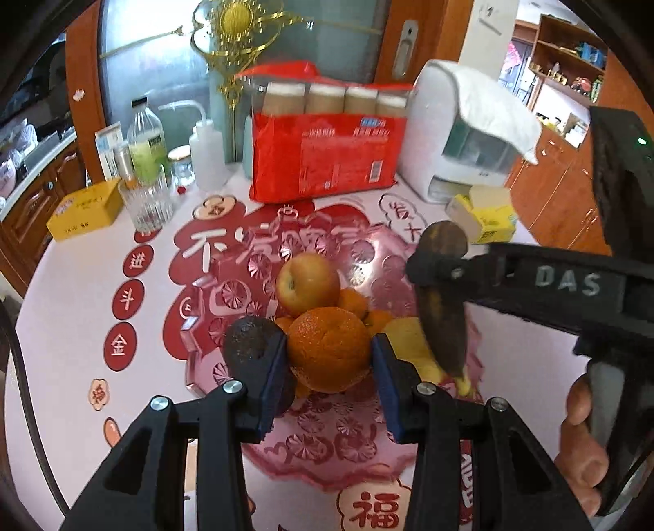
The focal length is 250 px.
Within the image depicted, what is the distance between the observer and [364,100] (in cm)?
33.3

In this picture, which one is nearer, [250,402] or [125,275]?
[250,402]

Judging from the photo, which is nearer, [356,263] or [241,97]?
[356,263]

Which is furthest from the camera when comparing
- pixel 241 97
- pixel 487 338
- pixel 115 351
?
pixel 241 97

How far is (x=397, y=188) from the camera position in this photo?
0.493 m

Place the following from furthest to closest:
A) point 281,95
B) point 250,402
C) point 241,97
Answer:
point 241,97 > point 281,95 > point 250,402

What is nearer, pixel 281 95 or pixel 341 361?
pixel 341 361

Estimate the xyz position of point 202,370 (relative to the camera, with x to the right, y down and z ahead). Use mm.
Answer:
(-94, 72, 167)

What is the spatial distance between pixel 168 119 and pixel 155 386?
0.495 meters

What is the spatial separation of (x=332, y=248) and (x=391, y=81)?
1.435 feet

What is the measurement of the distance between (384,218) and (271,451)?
0.383m

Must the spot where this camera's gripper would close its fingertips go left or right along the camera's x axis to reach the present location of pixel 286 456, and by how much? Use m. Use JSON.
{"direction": "left", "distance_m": 0.027}

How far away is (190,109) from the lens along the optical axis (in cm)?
38.4

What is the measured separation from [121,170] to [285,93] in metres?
0.364

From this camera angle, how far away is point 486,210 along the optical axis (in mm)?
400

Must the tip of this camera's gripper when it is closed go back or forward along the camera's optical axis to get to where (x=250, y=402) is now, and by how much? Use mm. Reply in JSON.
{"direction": "back", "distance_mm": 57}

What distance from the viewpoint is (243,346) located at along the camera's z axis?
171 mm

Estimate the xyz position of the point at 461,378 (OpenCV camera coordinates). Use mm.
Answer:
(78, 58, 120)

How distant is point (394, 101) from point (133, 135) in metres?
0.474

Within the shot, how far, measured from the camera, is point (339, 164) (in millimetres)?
388

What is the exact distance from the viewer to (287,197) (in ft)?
1.290

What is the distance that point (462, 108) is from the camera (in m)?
0.279

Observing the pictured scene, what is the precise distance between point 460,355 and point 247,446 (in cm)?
14.7

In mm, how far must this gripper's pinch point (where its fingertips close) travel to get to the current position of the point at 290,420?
108

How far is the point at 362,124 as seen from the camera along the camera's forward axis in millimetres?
347

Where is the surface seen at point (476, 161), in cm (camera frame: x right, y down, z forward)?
(30.0, -23.0, 39.4)

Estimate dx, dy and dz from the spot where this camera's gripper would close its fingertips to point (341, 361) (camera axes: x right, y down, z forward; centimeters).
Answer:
(0.8, 0.4, -2.1)
